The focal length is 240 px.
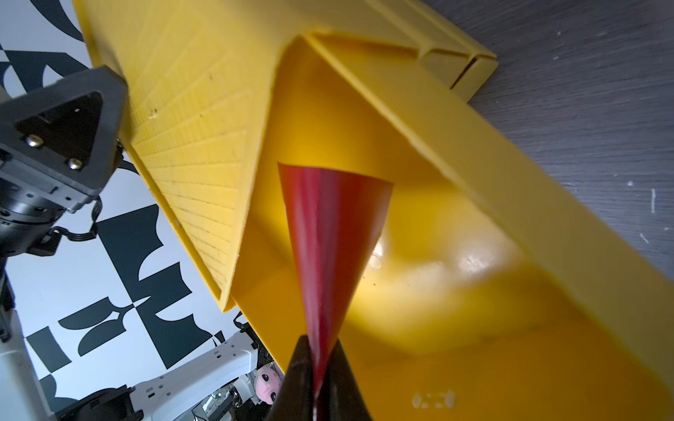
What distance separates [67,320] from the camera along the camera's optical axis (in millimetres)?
525

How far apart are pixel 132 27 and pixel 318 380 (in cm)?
15.1

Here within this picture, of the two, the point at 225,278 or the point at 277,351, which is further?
the point at 277,351

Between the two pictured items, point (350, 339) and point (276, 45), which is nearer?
point (276, 45)

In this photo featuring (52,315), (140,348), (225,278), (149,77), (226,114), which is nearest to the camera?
(226,114)

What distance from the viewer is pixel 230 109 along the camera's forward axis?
0.066 meters

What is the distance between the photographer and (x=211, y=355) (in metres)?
0.443

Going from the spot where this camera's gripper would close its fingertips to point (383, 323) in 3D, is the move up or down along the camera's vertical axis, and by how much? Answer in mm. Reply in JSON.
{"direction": "down", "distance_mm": 25}

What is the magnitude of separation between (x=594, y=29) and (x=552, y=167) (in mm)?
85

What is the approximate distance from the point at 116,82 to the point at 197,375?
1.430ft

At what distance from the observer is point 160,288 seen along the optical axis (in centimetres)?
64.6

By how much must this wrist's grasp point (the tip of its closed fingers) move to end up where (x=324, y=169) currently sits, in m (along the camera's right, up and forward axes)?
(-0.001, 0.061, -0.036)

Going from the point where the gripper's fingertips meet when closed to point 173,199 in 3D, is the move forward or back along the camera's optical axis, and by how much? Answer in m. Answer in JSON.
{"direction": "forward", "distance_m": 0.083}

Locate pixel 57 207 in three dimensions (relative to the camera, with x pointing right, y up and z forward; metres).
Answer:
(-0.226, 0.004, 0.199)

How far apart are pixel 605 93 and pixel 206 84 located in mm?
245

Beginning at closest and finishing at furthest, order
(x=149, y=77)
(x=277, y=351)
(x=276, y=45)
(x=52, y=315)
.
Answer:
(x=276, y=45)
(x=149, y=77)
(x=277, y=351)
(x=52, y=315)

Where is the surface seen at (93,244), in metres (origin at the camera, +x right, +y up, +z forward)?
(-0.533, -0.068, 0.543)

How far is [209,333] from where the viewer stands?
2.467 ft

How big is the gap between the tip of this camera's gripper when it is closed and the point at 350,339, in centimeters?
12.0

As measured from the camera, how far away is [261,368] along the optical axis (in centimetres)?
51.4

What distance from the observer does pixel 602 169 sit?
0.172 m

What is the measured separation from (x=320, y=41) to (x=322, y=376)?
8.3cm

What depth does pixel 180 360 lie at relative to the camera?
27.58 inches

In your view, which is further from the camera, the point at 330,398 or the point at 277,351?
the point at 277,351

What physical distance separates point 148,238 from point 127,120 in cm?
54.8

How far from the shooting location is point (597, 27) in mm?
152

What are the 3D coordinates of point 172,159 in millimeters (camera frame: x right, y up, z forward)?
(-90, 29, 141)
